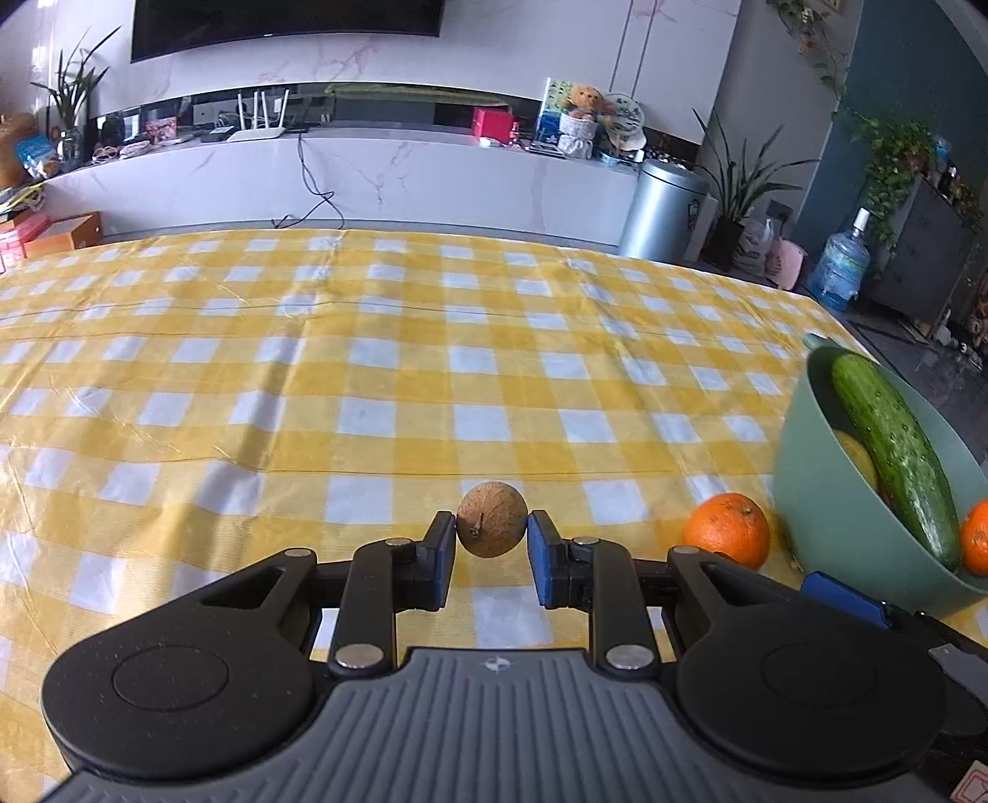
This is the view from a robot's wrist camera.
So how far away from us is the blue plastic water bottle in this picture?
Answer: About 73.1 in
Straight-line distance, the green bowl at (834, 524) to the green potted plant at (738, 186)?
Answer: About 79.5 in
